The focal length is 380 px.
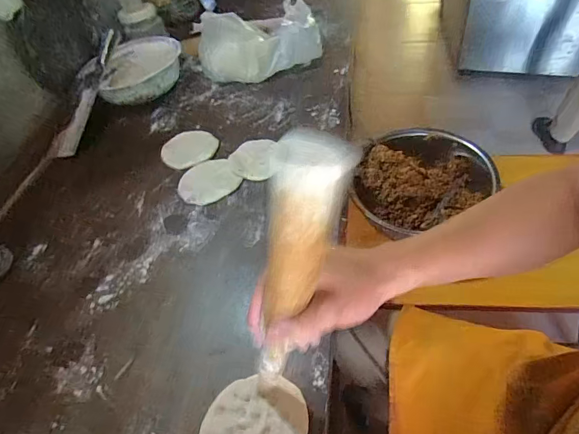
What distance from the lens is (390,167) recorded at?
2.435ft

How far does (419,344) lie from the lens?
1.797 feet

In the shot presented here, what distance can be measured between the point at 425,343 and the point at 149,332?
0.39m

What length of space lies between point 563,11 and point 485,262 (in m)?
2.18

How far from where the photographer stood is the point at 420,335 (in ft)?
1.82

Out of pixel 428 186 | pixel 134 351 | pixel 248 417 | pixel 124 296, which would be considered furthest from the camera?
pixel 428 186

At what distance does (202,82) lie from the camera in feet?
3.07

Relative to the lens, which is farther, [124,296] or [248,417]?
[124,296]

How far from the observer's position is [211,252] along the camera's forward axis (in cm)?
57.8

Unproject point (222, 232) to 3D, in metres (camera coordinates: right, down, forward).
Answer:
(-0.100, 0.024, 0.600)

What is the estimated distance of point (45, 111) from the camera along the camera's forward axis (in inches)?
32.73

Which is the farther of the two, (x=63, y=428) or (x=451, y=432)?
(x=451, y=432)

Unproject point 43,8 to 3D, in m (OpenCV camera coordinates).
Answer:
(-0.516, -0.441, 0.881)

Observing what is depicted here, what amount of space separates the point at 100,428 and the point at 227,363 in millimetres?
143

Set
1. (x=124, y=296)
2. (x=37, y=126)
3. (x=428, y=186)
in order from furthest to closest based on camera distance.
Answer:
(x=37, y=126), (x=428, y=186), (x=124, y=296)

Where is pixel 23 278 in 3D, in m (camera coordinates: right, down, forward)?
(-0.387, 0.092, 0.601)

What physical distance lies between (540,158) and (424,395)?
26.35 inches

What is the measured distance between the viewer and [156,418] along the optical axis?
1.383ft

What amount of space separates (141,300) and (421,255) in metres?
0.39

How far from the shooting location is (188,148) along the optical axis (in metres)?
0.74

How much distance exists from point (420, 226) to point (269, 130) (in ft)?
1.16

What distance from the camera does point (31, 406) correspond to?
456 mm
